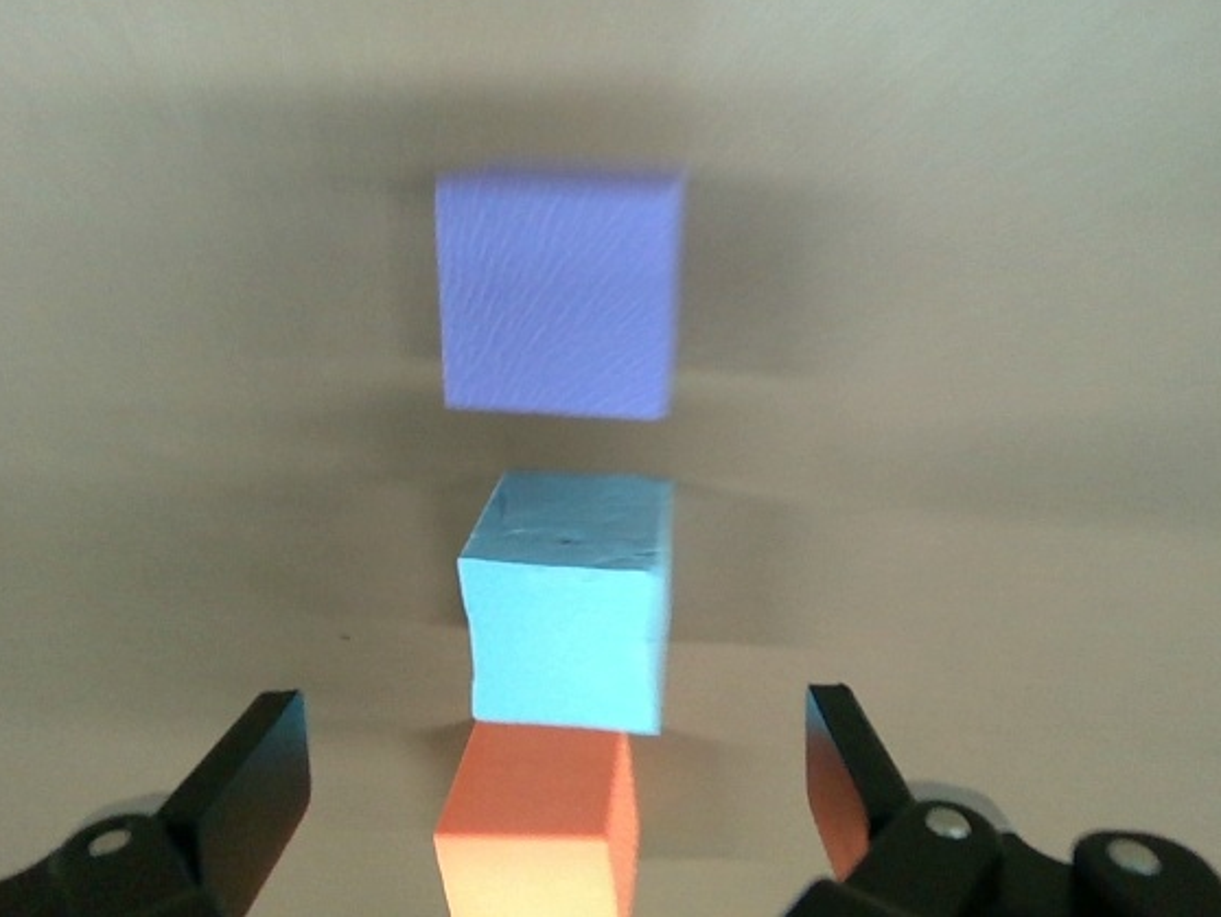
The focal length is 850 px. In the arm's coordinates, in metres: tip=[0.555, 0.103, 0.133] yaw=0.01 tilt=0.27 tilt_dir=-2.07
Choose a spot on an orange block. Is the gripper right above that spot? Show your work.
Orange block: at (539, 850)
Spot straight below the gripper: (631, 431)
Offset right in the image ≈ -0.025 m
Offset up in the image ≈ -0.131 m
Image right, in the arm's axes = (cos(yaw), sin(yaw)) = (cos(0.01), sin(0.01)) = (1.000, 0.010)
Image up, in the arm's axes = (-sin(yaw), cos(yaw)) = (-0.010, 1.000)
Move = offset right × image right + offset up × image up = -0.025 × (1.000, 0.010) + (-0.131) × (-0.010, 1.000) = (-0.024, -0.131) m
Goal = tip + move = (0.555, 0.103) + (-0.024, -0.131) = (0.531, -0.028) m
Distance to move = √((-0.024)² + (-0.131)²) = 0.133 m
Lined up (within 0.02 m)? 0.133 ≥ 0.02, so no
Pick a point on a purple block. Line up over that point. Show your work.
Purple block: at (561, 289)
Spot straight below the gripper: (631, 431)
Offset right in the image ≈ -0.010 m
Offset up in the image ≈ 0.064 m
Image right, in the arm's axes = (cos(yaw), sin(yaw)) = (cos(0.01), sin(0.01)) = (1.000, 0.010)
Image up, in the arm's axes = (-sin(yaw), cos(yaw)) = (-0.010, 1.000)
Move = offset right × image right + offset up × image up = -0.010 × (1.000, 0.010) + 0.064 × (-0.010, 1.000) = (-0.011, 0.064) m
Goal = tip + move = (0.555, 0.103) + (-0.011, 0.064) = (0.544, 0.167) m
Distance to move = √((-0.011)² + 0.064²) = 0.065 m
Lined up before the move (within 0.02 m)? 0.065 ≥ 0.02, so no
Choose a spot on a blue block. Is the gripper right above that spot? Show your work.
Blue block: at (570, 602)
Spot straight below the gripper: (631, 431)
Offset right in the image ≈ -0.011 m
Offset up in the image ≈ -0.027 m
Image right, in the arm's axes = (cos(yaw), sin(yaw)) = (cos(0.01), sin(0.01)) = (1.000, 0.010)
Image up, in the arm's axes = (-sin(yaw), cos(yaw)) = (-0.010, 1.000)
Move = offset right × image right + offset up × image up = -0.011 × (1.000, 0.010) + (-0.027) × (-0.010, 1.000) = (-0.011, -0.027) m
Goal = tip + move = (0.555, 0.103) + (-0.011, -0.027) = (0.544, 0.076) m
Distance to move = √((-0.011)² + (-0.027)²) = 0.029 m
Lined up (within 0.02 m)? 0.029 ≥ 0.02, so no
